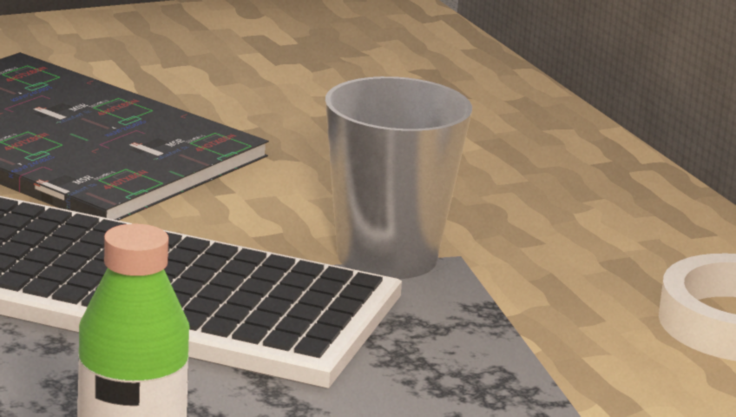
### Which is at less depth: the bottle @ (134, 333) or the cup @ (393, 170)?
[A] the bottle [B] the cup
[A] the bottle

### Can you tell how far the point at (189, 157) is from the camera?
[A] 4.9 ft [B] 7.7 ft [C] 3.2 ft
[A] 4.9 ft

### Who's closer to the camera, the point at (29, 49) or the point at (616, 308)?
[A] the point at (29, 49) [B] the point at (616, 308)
[B] the point at (616, 308)

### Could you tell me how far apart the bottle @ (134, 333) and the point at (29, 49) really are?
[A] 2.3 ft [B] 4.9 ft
[A] 2.3 ft

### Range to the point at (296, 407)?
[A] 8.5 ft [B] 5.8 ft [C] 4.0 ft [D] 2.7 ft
[C] 4.0 ft

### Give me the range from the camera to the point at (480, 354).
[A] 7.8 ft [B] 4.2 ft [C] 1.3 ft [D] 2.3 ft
[B] 4.2 ft

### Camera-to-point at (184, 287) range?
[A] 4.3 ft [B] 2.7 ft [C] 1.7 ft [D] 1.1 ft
[A] 4.3 ft

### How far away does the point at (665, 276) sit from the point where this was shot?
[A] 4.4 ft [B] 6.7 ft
[A] 4.4 ft

